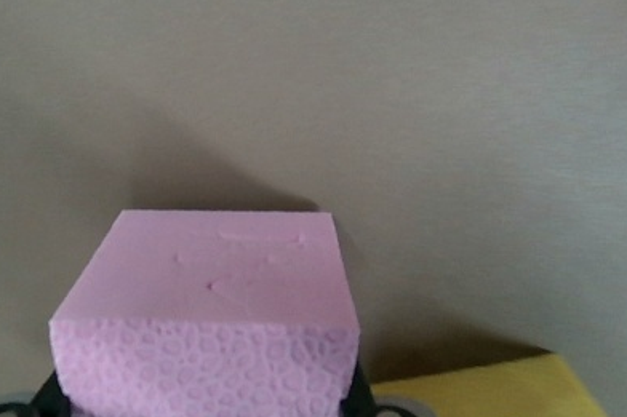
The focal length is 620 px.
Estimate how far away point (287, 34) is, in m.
0.169
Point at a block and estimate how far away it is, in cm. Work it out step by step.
Position in the image: (203, 336)
Edge pixels: (56, 369), (352, 369)
Size in pixels = 352 - 56 = 296 px
True size ~ 5.9 cm
Distance = focal length * true size / size in pixels = 620 * 5.9 / 296 = 12.4 cm
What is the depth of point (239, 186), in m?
0.180
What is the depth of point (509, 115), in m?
0.173
